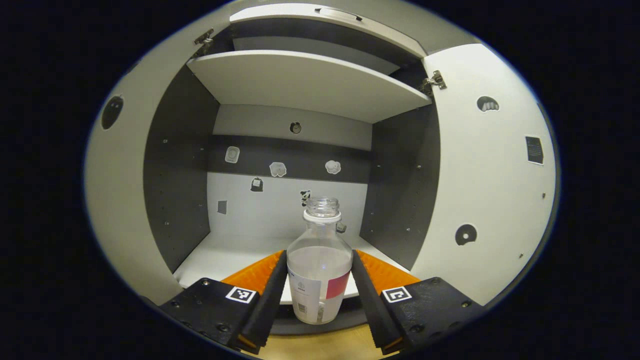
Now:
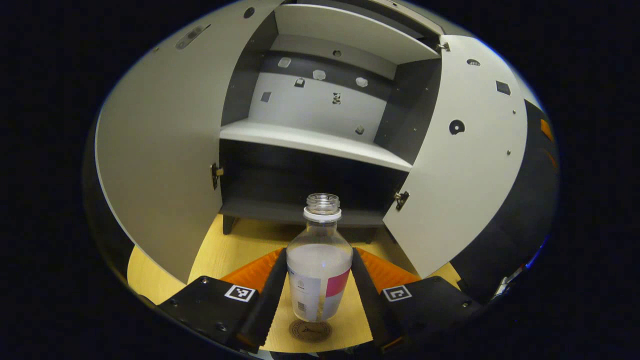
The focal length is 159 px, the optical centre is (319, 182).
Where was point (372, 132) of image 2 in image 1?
[355, 228]
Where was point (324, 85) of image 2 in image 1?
[287, 182]
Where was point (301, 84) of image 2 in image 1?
[258, 186]
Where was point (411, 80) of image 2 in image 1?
[394, 150]
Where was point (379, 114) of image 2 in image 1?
[360, 205]
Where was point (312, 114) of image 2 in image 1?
[281, 222]
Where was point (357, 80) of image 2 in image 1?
[326, 165]
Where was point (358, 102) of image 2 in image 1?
[333, 194]
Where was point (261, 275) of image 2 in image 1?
on the gripper
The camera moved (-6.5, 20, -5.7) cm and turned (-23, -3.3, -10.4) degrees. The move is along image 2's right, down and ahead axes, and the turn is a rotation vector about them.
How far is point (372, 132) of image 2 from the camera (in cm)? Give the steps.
In image 1: (355, 228)
Lens distortion: too large to triangulate
Depth by eye ≈ 59.3 cm
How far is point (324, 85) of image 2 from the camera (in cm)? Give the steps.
In image 1: (287, 182)
Lens distortion: too large to triangulate
Depth by eye ≈ 46.0 cm
